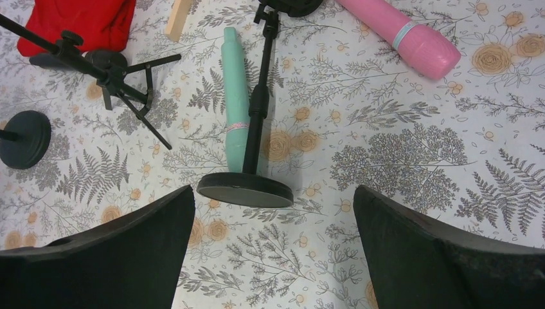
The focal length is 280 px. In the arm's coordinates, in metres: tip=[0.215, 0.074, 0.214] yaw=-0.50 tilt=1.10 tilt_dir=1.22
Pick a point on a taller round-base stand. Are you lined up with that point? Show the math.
Taller round-base stand: pixel (247, 187)
Going straight down, the gripper lands at: (324, 205)
Error right in the picture ≈ -0.060 m
Error up in the picture ≈ 0.015 m
Picture right, in the arm's axes = (cos(yaw), sin(yaw)) = (cos(-0.50), sin(-0.50)) = (0.878, -0.479)
Picture up, in the arm's axes = (-sin(yaw), cos(yaw)) = (0.479, 0.878)
Move = error right * picture right + error up * picture up = -0.060 * (0.878, -0.479) + 0.015 * (0.479, 0.878) = (-0.045, 0.042) m
Goal = tip + move = (0.215, 0.074) + (-0.045, 0.042) = (0.170, 0.116) m
Distance to move = sqrt((-0.045)^2 + 0.042^2) = 0.062 m
Lined up (within 0.02 m)? 0.062 >= 0.02, so no
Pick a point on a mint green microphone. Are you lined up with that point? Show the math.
Mint green microphone: pixel (234, 103)
Going straight down, the gripper lands at: (324, 205)
Error right in the picture ≈ -0.110 m
Error up in the picture ≈ 0.136 m
Picture right, in the arm's axes = (cos(yaw), sin(yaw)) = (cos(-0.50), sin(-0.50)) = (0.878, -0.479)
Picture up, in the arm's axes = (-sin(yaw), cos(yaw)) = (0.479, 0.878)
Move = error right * picture right + error up * picture up = -0.110 * (0.878, -0.479) + 0.136 * (0.479, 0.878) = (-0.031, 0.172) m
Goal = tip + move = (0.215, 0.074) + (-0.031, 0.172) = (0.184, 0.246) m
Distance to move = sqrt((-0.031)^2 + 0.172^2) = 0.175 m
Lined up (within 0.02 m)? 0.175 >= 0.02, so no
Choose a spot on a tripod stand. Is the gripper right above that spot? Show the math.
Tripod stand: pixel (118, 77)
Going straight down, the gripper lands at: (324, 205)
Error right in the picture ≈ -0.263 m
Error up in the picture ≈ 0.174 m
Picture right, in the arm's axes = (cos(yaw), sin(yaw)) = (cos(-0.50), sin(-0.50)) = (0.878, -0.479)
Picture up, in the arm's axes = (-sin(yaw), cos(yaw)) = (0.479, 0.878)
Move = error right * picture right + error up * picture up = -0.263 * (0.878, -0.479) + 0.174 * (0.479, 0.878) = (-0.148, 0.279) m
Goal = tip + move = (0.215, 0.074) + (-0.148, 0.279) = (0.067, 0.353) m
Distance to move = sqrt((-0.148)^2 + 0.279^2) = 0.316 m
Lined up (within 0.02 m)? 0.316 >= 0.02, so no
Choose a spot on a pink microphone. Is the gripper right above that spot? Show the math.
Pink microphone: pixel (405, 35)
Going straight down, the gripper lands at: (324, 205)
Error right in the picture ≈ 0.108 m
Error up in the picture ≈ 0.194 m
Picture right, in the arm's axes = (cos(yaw), sin(yaw)) = (cos(-0.50), sin(-0.50)) = (0.878, -0.479)
Picture up, in the arm's axes = (-sin(yaw), cos(yaw)) = (0.479, 0.878)
Move = error right * picture right + error up * picture up = 0.108 * (0.878, -0.479) + 0.194 * (0.479, 0.878) = (0.188, 0.119) m
Goal = tip + move = (0.215, 0.074) + (0.188, 0.119) = (0.403, 0.193) m
Distance to move = sqrt(0.188^2 + 0.119^2) = 0.222 m
Lined up (within 0.02 m)? 0.222 >= 0.02, so no
